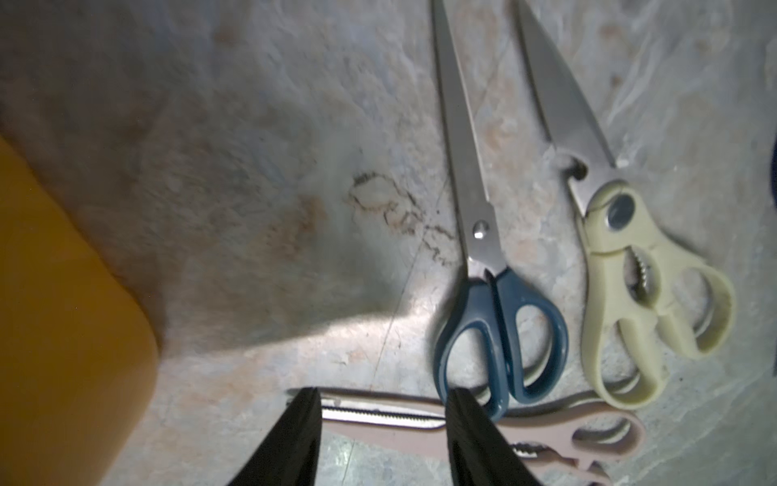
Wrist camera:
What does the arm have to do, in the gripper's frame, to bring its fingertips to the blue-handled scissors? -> right by 4.8 cm, up by 1.5 cm, forward by 3.6 cm
